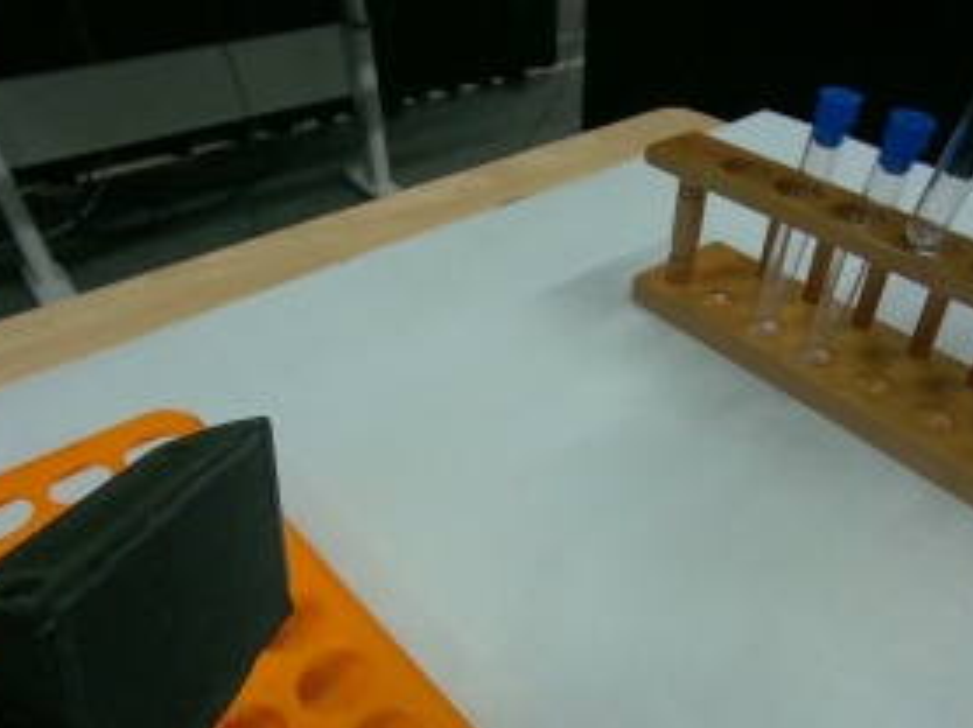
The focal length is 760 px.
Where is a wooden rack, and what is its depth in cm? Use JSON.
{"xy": [929, 407], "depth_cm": 32.9}
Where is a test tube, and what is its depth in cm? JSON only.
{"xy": [838, 106], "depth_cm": 29.8}
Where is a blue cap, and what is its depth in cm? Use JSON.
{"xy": [908, 124], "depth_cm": 27.8}
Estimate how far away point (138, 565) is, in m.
0.06
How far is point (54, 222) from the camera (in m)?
1.73
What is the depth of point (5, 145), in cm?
139.1
